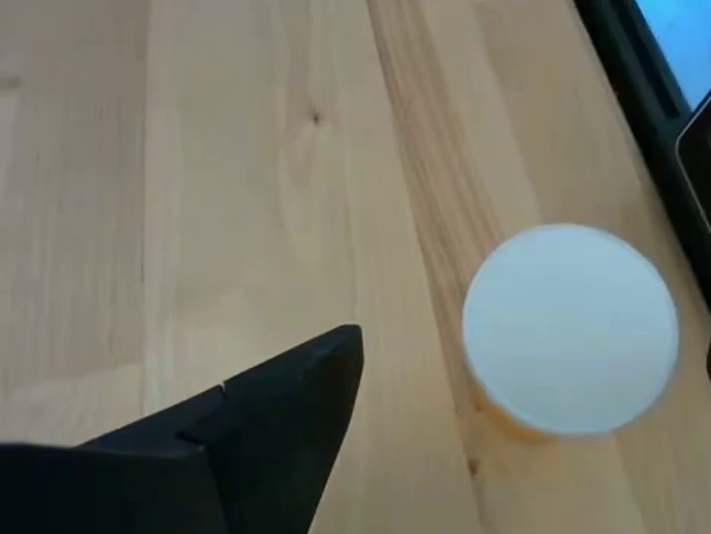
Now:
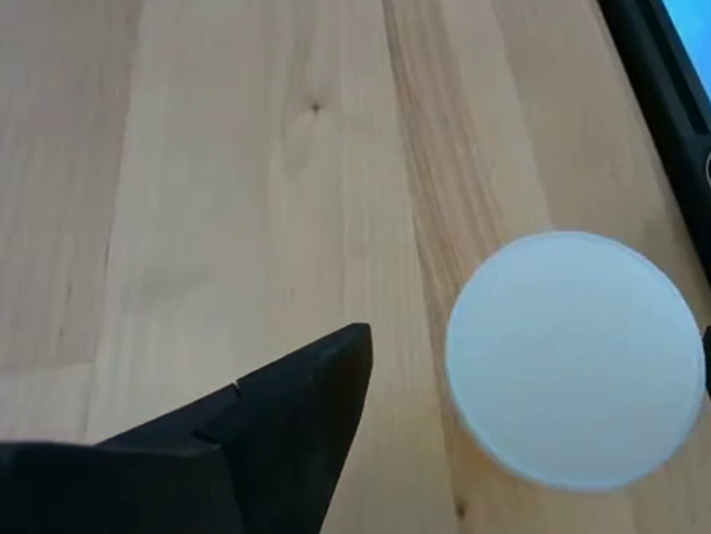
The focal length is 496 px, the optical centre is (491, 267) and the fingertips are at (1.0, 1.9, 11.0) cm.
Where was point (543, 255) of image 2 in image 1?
[540, 248]
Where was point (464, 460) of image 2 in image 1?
[473, 424]
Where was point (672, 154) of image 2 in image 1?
[646, 138]
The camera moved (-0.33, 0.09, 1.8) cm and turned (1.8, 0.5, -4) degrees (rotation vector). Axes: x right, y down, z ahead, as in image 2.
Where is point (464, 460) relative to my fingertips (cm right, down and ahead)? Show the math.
Match in image 1: (473, 424)
Lens distortion: small
With the camera's turn undone = (473, 424) rotated by (-1.8, -0.5, 4) degrees = (457, 440)
Shift in y = 440 − 460 = -20 px
Pixels from centre = 440 − 267 = 173 px
Depth = (focal length × move down − pixels from centre × move ahead) / shift = (496 × 0.09 − 173 × 1.8) / (-20) = (44.64 − 311.4) / (-20) = -266.76 / (-20) = 13.3 cm
Right of the camera = (x − centre x) × depth / focal length = (464 − 491) × 13.3 / 496 = -0.7 cm
Down from the camera = (y − centre y) × depth / focal length = (460 − 267) × 13.3 / 496 = 5.2 cm
From the fingertips = (right, down, depth) − fingertips = (-0.7, 5.2, 13.3) − (1.0, 1.9, 11.0) = (-1.7, 3.3, 2.3) cm
Between the fingers? no
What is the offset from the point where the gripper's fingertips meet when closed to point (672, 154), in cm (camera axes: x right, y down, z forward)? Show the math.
Match in image 1: (646, 138)
Lens distortion: small
With the camera's turn undone = (646, 138) rotated by (-1.8, -0.5, 4) degrees = (648, 166)
Shift in x = 648 − 672 = -24 px
Pixels from centre = 648 − 491 = 157 px
Depth = (focal length × move right − pixels from centre × move ahead) / shift = (496 × (-0.33) − 157 × 1.8) / (-24) = (-163.68 − 282.6) / (-24) = -446.28 / (-24) = 18.6 cm
Right of the camera = (x − centre x) × depth / focal length = (672 − 491) × 18.6 / 496 = 6.8 cm
Down from the camera = (y − centre y) × depth / focal length = (154 − 267) × 18.6 / 496 = -4.2 cm
From the fingertips = (right, down, depth) − fingertips = (6.8, -4.2, 18.6) − (1.0, 1.9, 11.0) = (5.8, -6.1, 7.6) cm
Between the fingers? no
